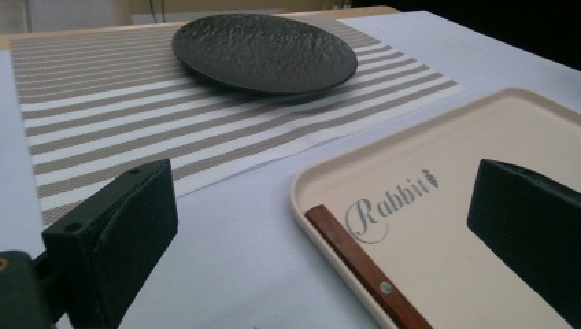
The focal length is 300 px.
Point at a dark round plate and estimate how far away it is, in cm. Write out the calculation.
Location: (261, 52)
Opposite edges: (172, 40), (355, 67)
Apparent size = √((355 − 172)² + (67 − 40)²) = 185 px
Actual size ≈ 20.1 cm
Depth = focal length × actual size / apparent size = 300 × 20.1 / 185 = 32.6 cm
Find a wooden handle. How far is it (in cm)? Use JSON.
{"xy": [398, 307], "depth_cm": 14.9}
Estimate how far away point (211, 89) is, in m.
0.297
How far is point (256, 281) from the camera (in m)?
0.163
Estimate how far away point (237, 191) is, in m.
0.207
